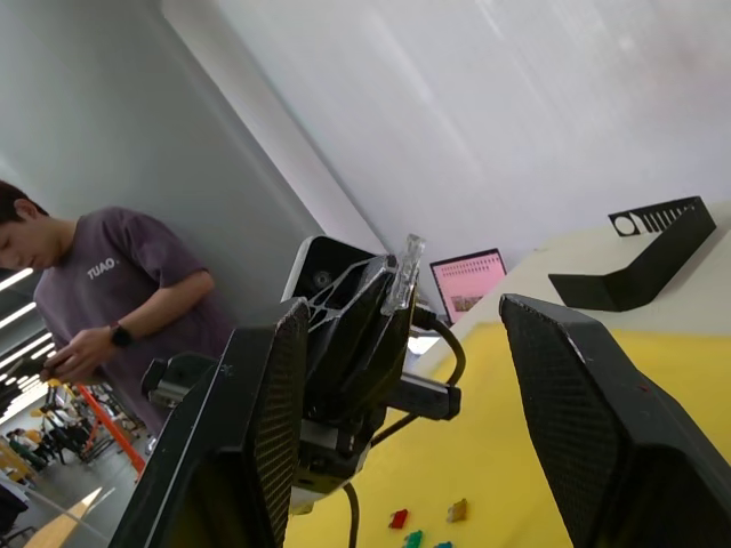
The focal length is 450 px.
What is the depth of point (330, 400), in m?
0.132
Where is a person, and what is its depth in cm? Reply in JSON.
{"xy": [109, 308], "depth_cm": 114.3}
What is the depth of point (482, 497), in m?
0.403
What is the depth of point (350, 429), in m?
0.142
